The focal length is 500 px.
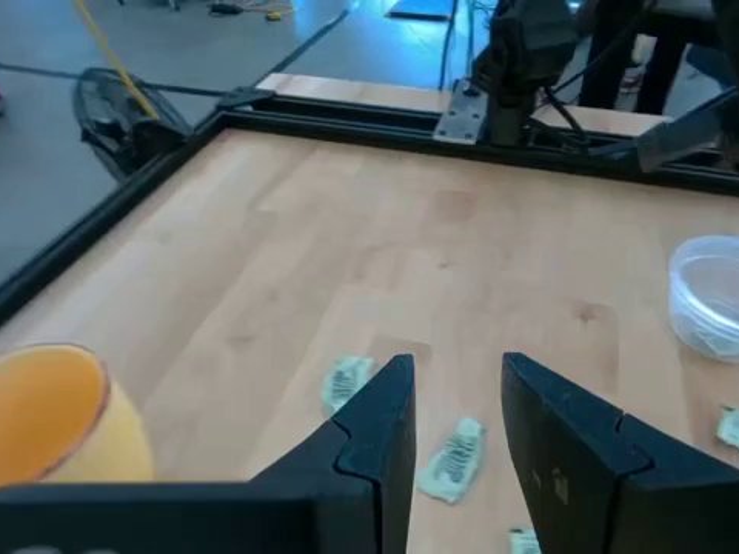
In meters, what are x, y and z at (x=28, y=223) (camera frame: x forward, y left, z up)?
(2.125, 1.382, 0.216)

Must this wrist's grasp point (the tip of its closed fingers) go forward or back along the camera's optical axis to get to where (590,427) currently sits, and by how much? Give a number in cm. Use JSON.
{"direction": "back", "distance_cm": 4.0}

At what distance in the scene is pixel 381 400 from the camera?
0.265ft

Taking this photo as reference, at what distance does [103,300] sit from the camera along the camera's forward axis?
448 millimetres

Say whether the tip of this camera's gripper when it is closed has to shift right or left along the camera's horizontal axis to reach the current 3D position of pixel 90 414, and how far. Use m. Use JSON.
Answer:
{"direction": "left", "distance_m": 0.168}

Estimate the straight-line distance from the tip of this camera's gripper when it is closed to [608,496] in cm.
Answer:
5.2

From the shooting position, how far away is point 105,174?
236.3 centimetres

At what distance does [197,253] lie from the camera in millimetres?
490

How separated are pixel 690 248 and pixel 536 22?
0.869 ft

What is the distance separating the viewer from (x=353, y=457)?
2.48 inches

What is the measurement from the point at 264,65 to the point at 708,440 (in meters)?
3.365

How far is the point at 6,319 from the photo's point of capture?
0.436 m

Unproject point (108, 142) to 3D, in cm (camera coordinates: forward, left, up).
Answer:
(169.1, 84.7, 44.0)

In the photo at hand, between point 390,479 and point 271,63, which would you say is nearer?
point 390,479

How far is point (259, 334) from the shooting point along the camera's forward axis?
0.409 metres

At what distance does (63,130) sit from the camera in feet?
8.915

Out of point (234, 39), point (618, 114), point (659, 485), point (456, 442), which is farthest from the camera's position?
point (234, 39)

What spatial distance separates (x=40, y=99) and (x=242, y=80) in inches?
44.74

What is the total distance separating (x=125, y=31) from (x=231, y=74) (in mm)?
1288

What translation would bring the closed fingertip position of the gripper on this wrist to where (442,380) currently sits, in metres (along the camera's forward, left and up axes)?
(0.256, -0.036, -0.056)

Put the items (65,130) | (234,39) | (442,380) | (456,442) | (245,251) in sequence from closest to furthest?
(456,442)
(442,380)
(245,251)
(65,130)
(234,39)

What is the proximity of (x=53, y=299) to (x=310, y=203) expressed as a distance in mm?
249

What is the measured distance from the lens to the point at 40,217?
2.148 metres

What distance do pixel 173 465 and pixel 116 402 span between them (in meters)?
0.095

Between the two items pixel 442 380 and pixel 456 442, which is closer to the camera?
pixel 456 442

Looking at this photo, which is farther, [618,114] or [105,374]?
[618,114]

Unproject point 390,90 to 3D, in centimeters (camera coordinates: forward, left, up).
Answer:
(72.0, -3.1, 27.0)
